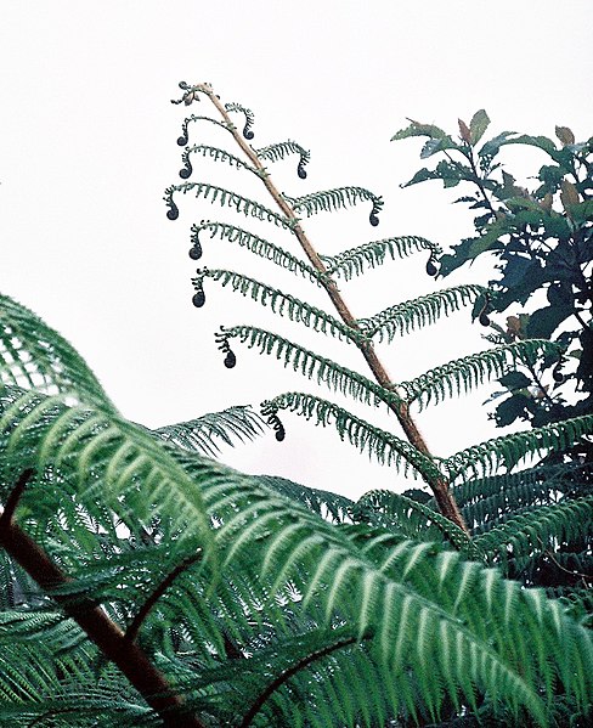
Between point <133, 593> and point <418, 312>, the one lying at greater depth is point <418, 312>.
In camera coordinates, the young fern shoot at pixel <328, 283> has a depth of 3.62 m.
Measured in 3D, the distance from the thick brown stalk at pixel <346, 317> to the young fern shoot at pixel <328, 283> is 0.09 m.
